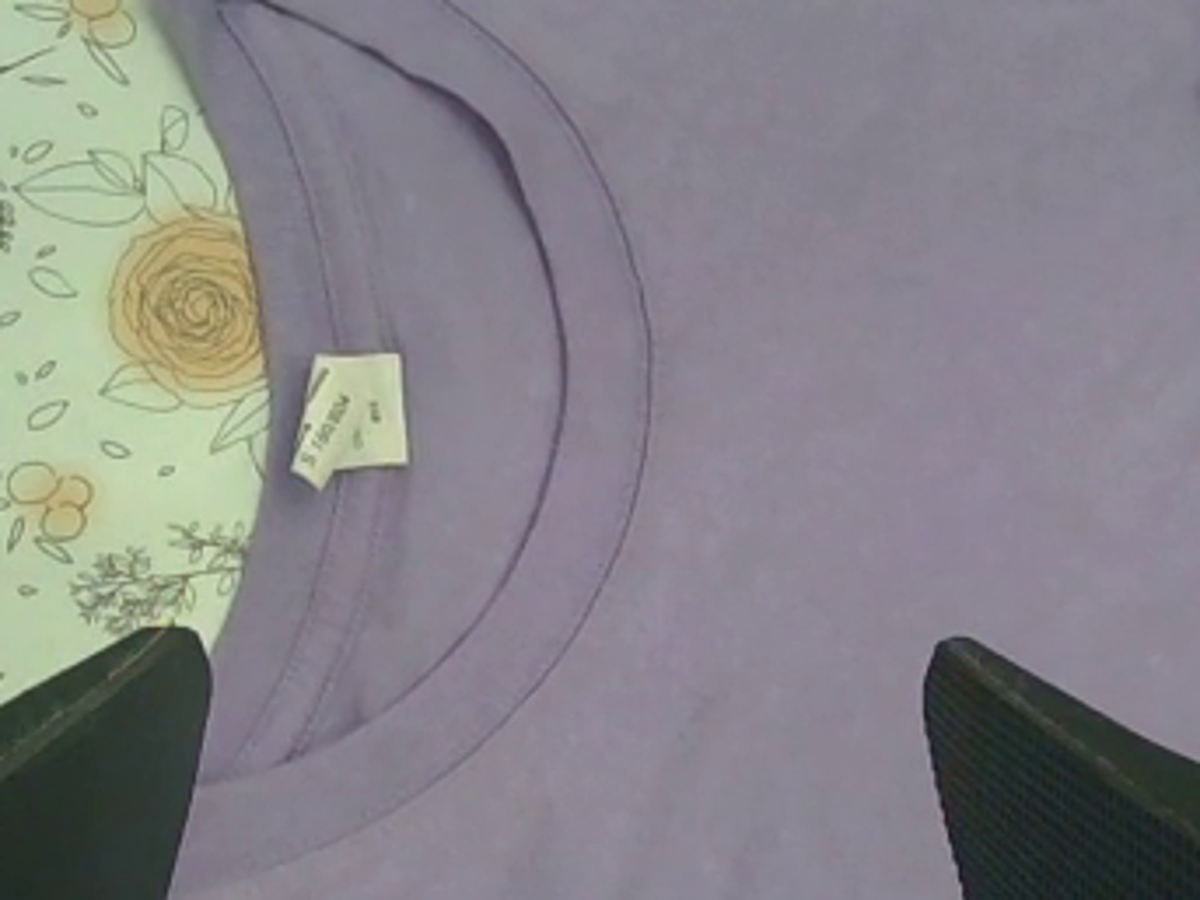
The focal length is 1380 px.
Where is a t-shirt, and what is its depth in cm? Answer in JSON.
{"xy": [932, 152], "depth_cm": 35.2}
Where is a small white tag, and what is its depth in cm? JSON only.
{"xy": [358, 414], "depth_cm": 29.3}
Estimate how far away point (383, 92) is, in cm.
30.9
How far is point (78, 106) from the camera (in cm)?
28.9
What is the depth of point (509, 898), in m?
0.29
